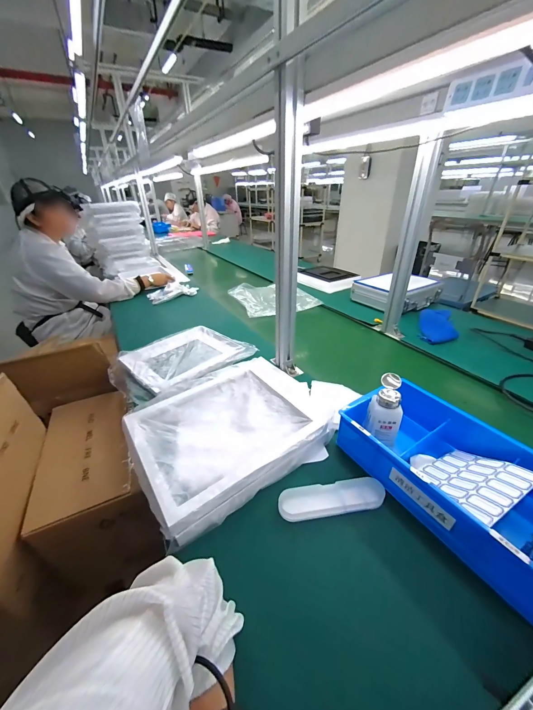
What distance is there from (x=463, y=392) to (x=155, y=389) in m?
0.815

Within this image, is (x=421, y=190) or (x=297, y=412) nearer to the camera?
(x=297, y=412)

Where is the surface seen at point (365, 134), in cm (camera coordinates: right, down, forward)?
(28.9, -64.4, 79.3)

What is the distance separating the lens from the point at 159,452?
49.7 cm

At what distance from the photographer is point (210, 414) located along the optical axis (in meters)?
0.596

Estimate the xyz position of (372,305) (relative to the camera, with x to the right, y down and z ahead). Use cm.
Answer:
(41.1, -19.1, 106.0)

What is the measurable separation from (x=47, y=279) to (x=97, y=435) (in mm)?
918

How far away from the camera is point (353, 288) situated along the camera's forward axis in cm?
115.4

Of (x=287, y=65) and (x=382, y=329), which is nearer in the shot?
(x=287, y=65)

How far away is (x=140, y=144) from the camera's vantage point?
161.5 cm

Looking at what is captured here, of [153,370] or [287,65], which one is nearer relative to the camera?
[287,65]

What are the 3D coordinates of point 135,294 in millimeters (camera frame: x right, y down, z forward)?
(-657, -304, 1361)

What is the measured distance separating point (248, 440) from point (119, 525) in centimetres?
40.1

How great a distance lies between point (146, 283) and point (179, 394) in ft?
3.282

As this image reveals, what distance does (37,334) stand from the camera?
136.4 centimetres

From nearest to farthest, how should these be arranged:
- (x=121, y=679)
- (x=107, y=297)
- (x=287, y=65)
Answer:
(x=121, y=679), (x=287, y=65), (x=107, y=297)

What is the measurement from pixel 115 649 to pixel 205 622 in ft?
0.290

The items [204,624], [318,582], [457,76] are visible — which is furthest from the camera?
[457,76]

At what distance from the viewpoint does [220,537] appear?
16.48 inches

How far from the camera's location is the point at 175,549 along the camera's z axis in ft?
1.300

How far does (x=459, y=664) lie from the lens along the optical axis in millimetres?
307

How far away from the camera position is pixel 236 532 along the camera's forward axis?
0.426 meters

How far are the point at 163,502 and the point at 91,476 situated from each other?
340 mm
